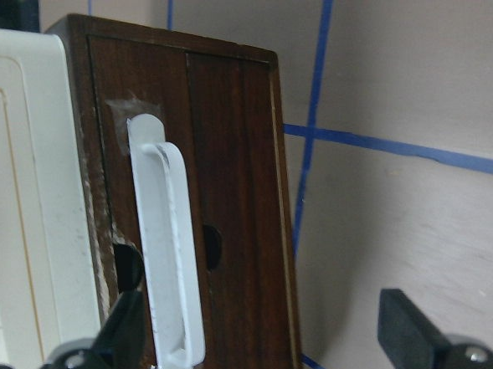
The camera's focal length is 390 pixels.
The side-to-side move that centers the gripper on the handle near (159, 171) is 2.6 inches to the left.
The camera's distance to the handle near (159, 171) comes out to 11.2 inches.
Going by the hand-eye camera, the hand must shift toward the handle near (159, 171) up.
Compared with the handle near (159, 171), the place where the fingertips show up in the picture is lower.
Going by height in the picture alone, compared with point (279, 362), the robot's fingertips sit higher.
